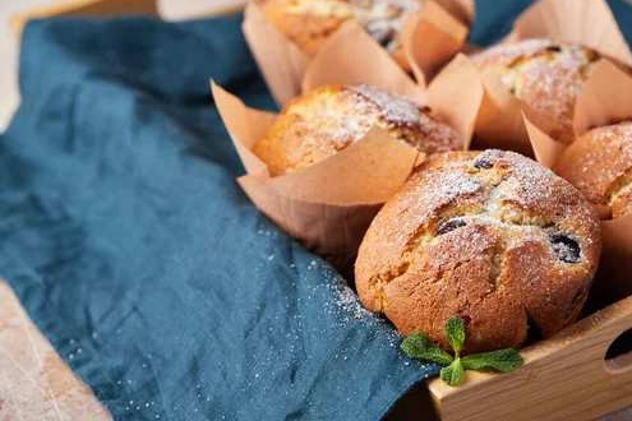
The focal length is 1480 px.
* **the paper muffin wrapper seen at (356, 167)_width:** 3.5 inches
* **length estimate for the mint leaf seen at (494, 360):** 0.7 inches
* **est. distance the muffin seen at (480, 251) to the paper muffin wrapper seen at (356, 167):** 2.5 inches
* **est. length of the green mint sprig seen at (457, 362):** 1.4 inches
